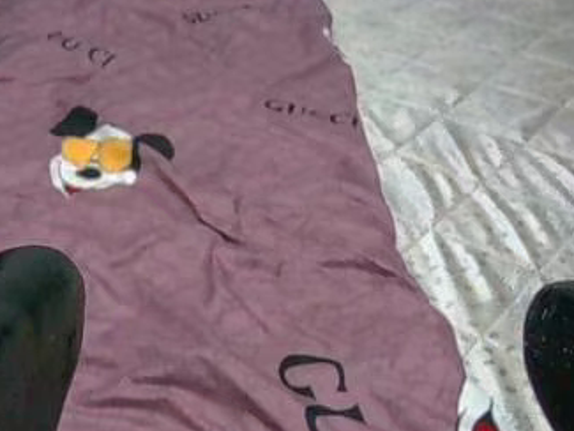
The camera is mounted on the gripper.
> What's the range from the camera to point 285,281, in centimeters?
Depth: 51.5 cm.
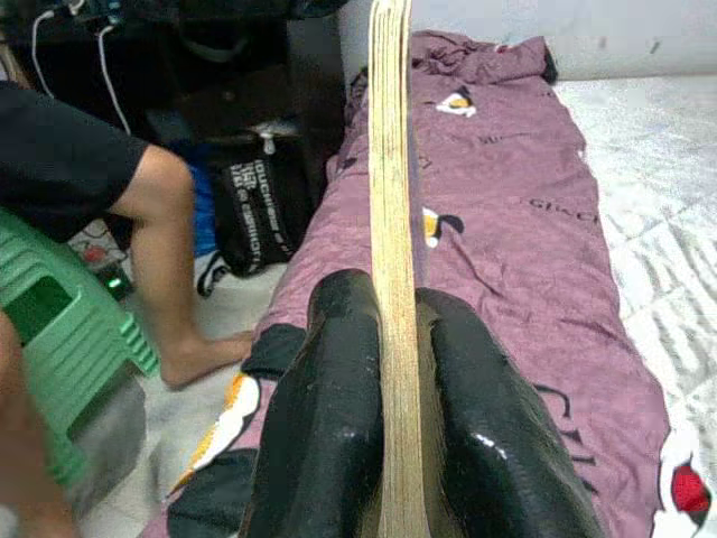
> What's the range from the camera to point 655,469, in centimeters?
Depth: 33.1 cm.
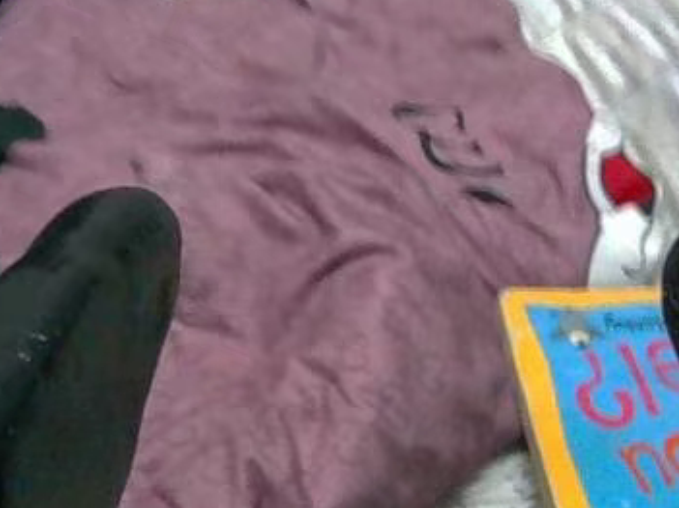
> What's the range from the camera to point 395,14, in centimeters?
Depth: 56.5 cm.
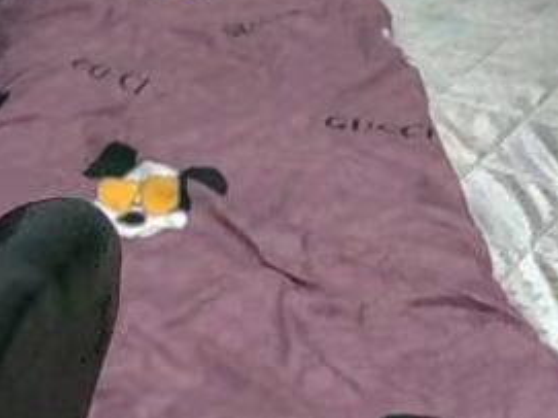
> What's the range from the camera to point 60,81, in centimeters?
Depth: 83.7 cm.
